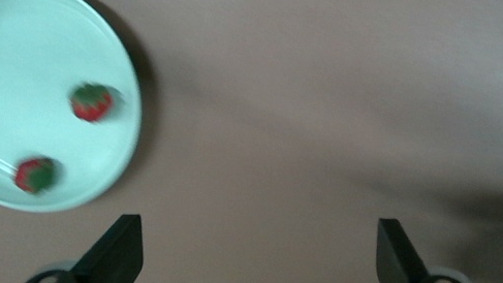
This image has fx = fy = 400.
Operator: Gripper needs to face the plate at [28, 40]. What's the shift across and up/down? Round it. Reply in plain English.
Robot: Needs 0.21 m to the left and 0.09 m up to point at the plate.
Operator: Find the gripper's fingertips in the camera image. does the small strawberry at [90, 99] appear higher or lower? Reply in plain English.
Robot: The small strawberry at [90, 99] is higher in the camera image.
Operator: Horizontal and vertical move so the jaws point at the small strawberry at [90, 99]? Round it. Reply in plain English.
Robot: Shift it 0.15 m to the left and 0.04 m up.
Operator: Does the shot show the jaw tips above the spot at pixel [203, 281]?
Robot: Yes.
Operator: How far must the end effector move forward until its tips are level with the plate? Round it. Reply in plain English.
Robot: 0.18 m more.
